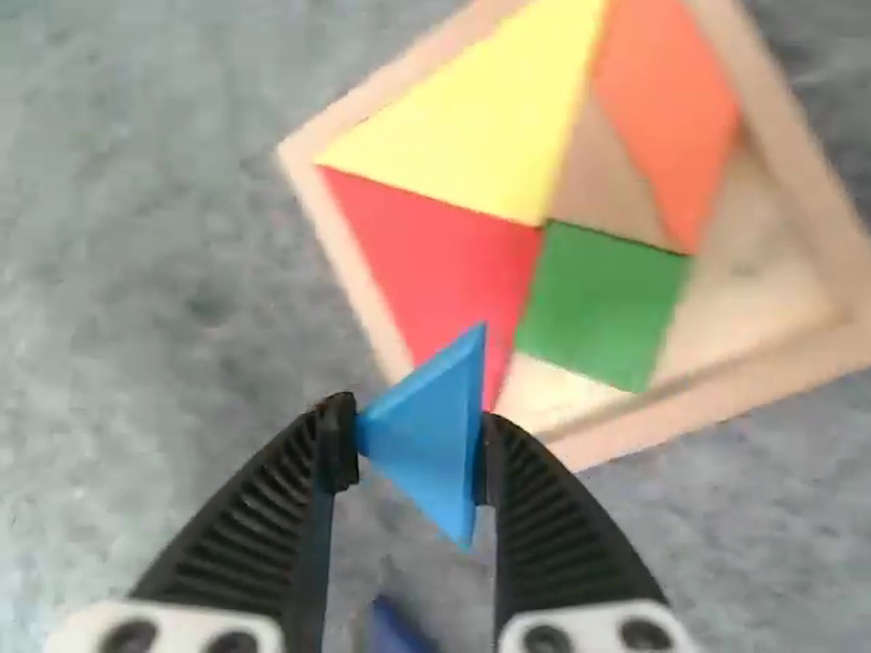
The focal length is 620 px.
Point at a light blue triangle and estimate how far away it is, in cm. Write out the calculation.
Position in the image: (440, 476)
Endpoints: (356, 430), (480, 434)
Apparent span = sqrt((480 - 356)**2 + (434 - 430)**2) = 124 px
Actual span ~ 2.5 cm
Distance from the camera = focal length * actual span / apparent span = 620 * 2.5 / 124 = 12.5 cm
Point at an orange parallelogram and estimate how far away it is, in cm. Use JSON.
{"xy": [667, 108], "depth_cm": 15.9}
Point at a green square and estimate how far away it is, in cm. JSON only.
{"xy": [606, 299], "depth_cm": 17.4}
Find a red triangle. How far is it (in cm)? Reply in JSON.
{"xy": [428, 265], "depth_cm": 19.7}
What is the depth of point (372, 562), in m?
0.223
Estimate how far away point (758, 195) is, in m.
0.164
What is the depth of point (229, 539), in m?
0.089
